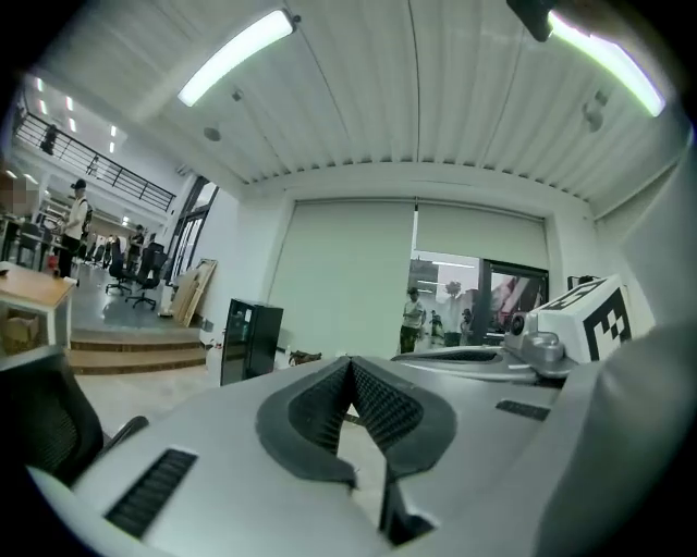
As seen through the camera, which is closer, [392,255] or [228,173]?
[392,255]

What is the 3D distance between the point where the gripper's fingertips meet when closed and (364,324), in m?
1.811

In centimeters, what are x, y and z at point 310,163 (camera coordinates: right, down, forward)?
(-53.0, -160.2, 199.7)

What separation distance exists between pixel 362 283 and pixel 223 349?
169.2 cm

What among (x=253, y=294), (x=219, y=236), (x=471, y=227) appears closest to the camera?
(x=471, y=227)

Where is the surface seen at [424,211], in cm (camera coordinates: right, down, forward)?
(94.8, -84.5, 189.2)

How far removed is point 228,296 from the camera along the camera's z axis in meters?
2.254

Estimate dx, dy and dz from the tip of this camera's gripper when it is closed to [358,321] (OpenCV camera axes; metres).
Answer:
(0.106, 0.449, 1.759)

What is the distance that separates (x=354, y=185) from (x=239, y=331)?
2.112 metres

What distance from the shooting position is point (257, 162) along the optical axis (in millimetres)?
2006

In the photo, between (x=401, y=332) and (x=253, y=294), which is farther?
(x=253, y=294)

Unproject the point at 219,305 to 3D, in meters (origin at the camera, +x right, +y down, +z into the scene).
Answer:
(-2.125, 0.442, 2.283)

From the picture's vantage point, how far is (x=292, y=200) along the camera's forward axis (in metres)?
2.393

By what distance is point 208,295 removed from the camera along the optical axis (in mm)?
2413

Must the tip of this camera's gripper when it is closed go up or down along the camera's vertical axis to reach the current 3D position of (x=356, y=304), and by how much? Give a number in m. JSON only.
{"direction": "down", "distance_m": 0.250}

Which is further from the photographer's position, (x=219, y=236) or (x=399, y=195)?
(x=219, y=236)

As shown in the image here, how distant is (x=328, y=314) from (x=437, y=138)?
2.349m

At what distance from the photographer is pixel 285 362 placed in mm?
1842

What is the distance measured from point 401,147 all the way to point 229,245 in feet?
9.745

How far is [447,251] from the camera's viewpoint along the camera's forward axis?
1.747 m

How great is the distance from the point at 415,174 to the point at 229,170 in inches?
114.83

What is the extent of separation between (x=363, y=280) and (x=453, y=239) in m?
1.192

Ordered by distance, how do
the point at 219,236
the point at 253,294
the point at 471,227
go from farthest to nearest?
1. the point at 219,236
2. the point at 253,294
3. the point at 471,227

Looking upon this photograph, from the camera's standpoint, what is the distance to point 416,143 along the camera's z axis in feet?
4.587

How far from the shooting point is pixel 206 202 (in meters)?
3.648

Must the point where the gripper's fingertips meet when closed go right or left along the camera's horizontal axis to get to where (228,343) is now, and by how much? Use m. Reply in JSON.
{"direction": "left", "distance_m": 1.227}

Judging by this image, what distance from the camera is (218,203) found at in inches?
114.27
